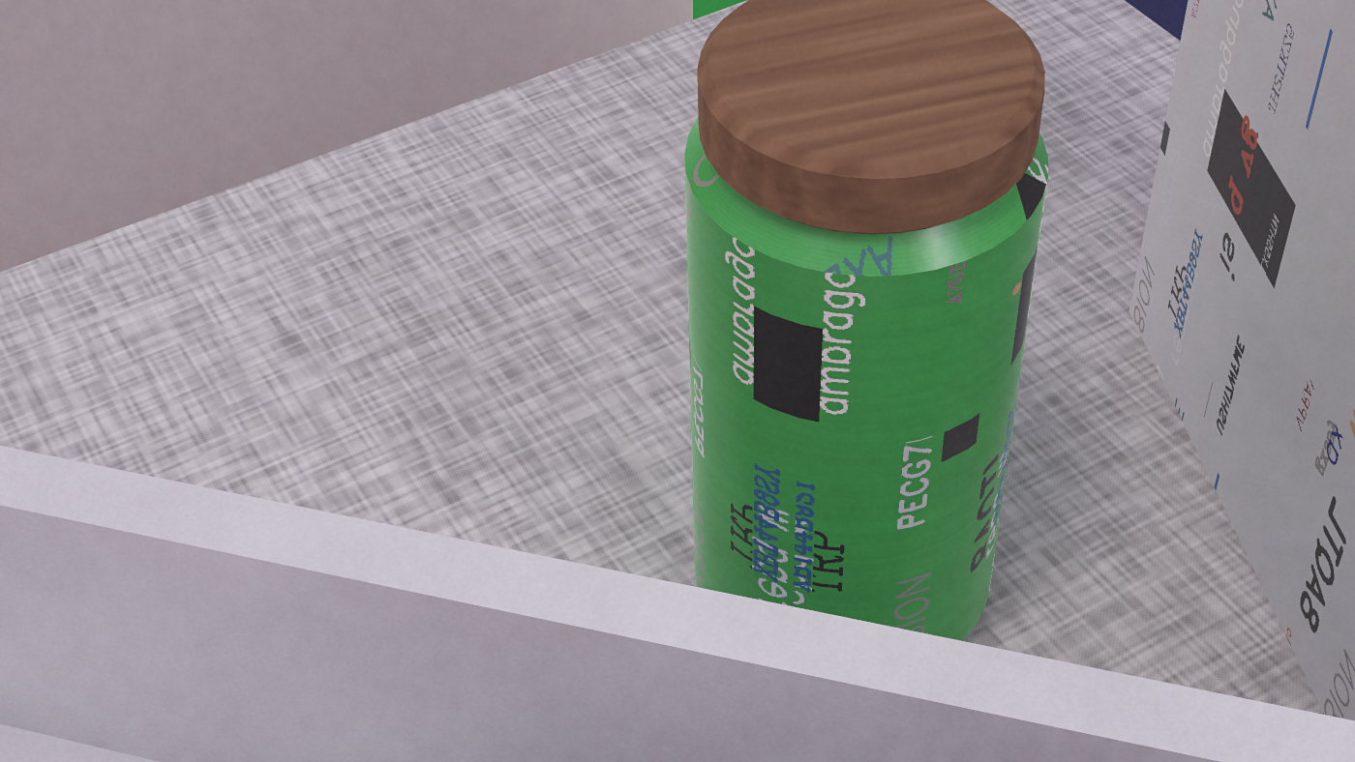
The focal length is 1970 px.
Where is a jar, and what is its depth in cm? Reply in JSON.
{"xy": [859, 301], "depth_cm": 32.0}
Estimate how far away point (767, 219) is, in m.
0.32
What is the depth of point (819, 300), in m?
0.32
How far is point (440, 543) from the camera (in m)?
0.33
